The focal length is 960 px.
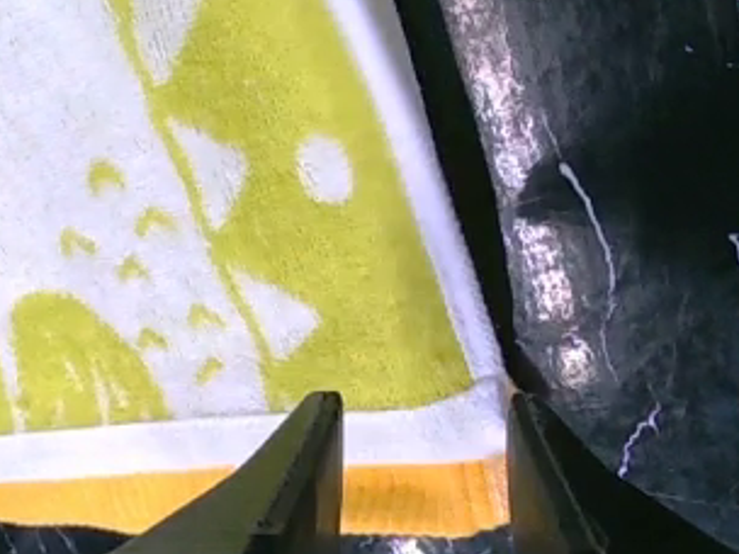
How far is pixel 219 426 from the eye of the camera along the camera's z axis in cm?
22.3

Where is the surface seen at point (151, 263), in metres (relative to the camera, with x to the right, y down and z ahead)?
(-0.047, -0.003, 0.213)

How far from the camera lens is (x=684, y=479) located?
18.2cm

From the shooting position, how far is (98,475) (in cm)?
24.8

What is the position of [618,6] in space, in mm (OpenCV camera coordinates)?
(40, -44, 151)

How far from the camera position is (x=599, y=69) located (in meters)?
0.157

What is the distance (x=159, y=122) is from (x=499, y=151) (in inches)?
2.73

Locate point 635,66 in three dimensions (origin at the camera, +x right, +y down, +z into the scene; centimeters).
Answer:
(4.4, -3.4, 15.4)

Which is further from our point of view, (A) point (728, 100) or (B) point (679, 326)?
(B) point (679, 326)

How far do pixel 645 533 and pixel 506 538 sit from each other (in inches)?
4.94

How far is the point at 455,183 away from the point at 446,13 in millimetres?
31

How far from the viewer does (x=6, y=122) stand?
0.215m

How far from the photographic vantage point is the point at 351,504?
0.213 m

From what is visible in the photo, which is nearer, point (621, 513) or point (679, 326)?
point (621, 513)

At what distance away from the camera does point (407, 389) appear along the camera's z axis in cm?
19.4

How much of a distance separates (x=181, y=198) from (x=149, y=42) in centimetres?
3.2

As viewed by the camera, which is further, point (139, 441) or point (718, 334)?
point (139, 441)

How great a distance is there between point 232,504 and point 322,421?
0.033m

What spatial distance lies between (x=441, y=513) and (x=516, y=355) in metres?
0.040

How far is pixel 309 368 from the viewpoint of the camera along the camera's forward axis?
20.3 cm

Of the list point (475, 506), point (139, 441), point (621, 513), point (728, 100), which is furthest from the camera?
point (139, 441)

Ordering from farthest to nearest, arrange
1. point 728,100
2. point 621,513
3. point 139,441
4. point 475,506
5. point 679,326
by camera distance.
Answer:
point 139,441 > point 475,506 > point 679,326 > point 728,100 > point 621,513

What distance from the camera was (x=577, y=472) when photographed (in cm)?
10.8
